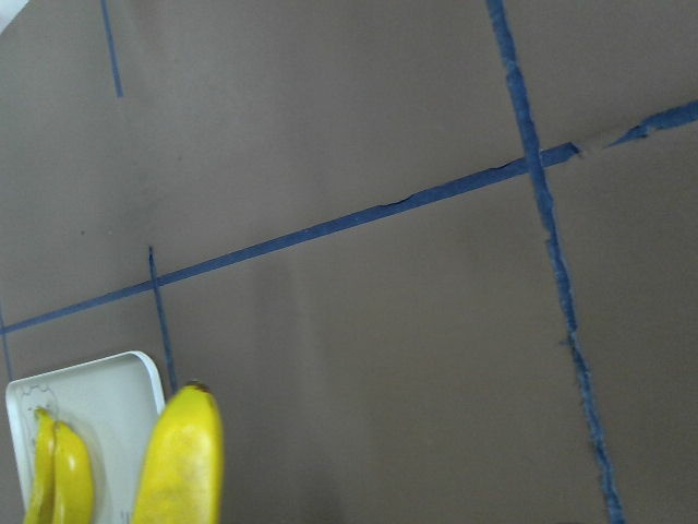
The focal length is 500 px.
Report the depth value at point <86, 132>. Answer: 589mm
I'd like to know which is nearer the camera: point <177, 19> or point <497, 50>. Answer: point <497, 50>
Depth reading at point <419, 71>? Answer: 345mm
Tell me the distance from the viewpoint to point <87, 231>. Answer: 604mm
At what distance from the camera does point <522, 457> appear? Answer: 324mm
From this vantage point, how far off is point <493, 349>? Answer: 330mm
